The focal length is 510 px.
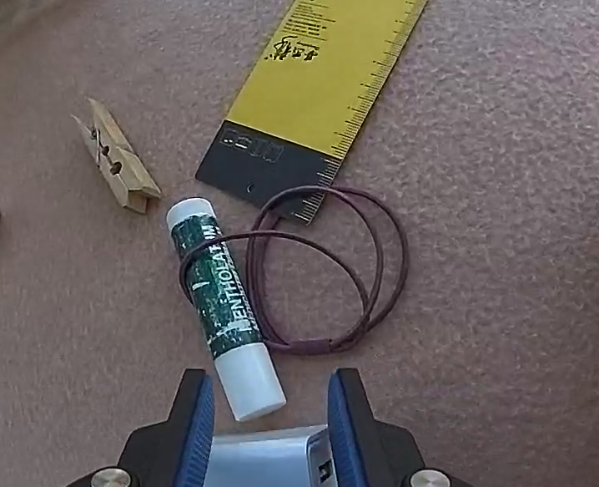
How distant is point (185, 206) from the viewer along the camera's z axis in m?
0.16

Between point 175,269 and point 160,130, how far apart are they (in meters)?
0.06

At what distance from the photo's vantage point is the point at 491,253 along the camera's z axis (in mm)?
139

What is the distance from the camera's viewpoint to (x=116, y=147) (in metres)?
0.18

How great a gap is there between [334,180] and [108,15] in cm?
15.9

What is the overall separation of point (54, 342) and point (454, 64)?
179mm

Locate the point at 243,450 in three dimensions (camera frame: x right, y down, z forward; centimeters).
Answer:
(-1.3, 4.8, 11.2)

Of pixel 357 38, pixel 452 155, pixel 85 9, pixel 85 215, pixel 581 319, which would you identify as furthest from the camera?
pixel 85 9

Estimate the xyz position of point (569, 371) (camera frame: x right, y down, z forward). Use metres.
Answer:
(0.073, 0.034, 0.123)

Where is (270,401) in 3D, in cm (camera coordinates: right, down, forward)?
(-0.7, 4.3, 13.5)

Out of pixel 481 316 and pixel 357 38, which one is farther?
pixel 357 38

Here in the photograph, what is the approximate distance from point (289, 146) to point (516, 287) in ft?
0.28

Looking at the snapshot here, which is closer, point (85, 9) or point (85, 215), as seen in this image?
point (85, 215)

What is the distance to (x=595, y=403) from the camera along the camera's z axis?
0.386 feet

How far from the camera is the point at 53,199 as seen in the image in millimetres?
205

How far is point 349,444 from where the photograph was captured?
9.0 centimetres

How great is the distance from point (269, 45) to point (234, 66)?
1.6 centimetres

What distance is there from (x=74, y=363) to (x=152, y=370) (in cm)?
3.7

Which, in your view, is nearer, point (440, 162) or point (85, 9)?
point (440, 162)

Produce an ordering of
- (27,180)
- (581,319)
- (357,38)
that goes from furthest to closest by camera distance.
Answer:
(27,180), (357,38), (581,319)

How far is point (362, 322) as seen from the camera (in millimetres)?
140

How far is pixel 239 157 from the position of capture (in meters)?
0.18

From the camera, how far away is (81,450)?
0.17 metres
